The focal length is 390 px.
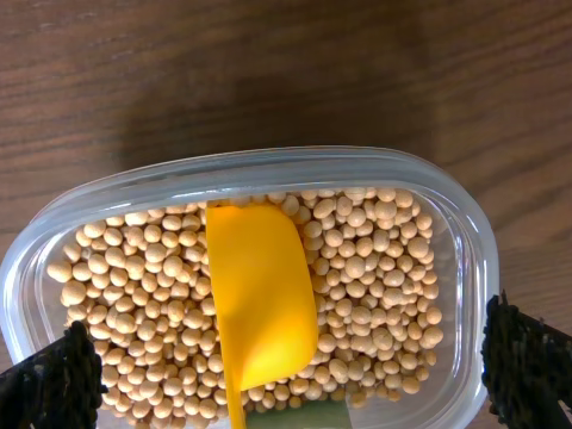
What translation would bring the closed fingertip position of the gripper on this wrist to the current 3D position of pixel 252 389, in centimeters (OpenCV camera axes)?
(-1.2, 3.6, 6.1)

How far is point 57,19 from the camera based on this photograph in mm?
160

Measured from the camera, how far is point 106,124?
174 mm

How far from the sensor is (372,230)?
0.143m

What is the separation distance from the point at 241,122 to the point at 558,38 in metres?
0.147

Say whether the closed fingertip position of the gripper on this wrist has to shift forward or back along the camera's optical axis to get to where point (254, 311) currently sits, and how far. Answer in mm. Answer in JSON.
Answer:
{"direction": "forward", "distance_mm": 35}

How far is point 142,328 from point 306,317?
0.194 feet

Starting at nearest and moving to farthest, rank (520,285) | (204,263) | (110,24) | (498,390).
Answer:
1. (498,390)
2. (204,263)
3. (110,24)
4. (520,285)

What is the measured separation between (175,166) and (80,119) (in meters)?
0.087

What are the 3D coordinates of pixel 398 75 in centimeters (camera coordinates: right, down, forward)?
(5.1, -6.3, 17.4)

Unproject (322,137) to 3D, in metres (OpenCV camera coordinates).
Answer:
(0.017, -0.036, 0.181)

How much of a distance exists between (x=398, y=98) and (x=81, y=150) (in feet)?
0.488

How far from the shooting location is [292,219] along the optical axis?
5.38 inches

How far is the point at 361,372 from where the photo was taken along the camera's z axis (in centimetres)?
15.6

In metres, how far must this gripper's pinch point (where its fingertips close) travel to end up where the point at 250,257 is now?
0.040

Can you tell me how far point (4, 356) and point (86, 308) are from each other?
0.121m

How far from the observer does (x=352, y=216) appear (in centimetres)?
13.7

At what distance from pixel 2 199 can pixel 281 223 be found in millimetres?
144

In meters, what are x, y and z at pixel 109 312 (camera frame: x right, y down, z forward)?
(-0.065, 0.036, 0.140)

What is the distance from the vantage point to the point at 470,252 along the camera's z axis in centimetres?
12.8

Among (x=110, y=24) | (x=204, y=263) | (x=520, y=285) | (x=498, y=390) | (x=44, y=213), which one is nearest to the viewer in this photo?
(x=498, y=390)

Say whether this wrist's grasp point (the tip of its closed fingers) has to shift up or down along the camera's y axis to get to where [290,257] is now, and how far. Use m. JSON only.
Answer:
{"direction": "up", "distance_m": 0.020}

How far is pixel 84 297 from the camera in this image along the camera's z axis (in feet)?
0.437

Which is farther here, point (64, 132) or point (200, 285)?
point (64, 132)

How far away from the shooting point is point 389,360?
15.8cm

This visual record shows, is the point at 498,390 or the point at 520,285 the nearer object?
the point at 498,390
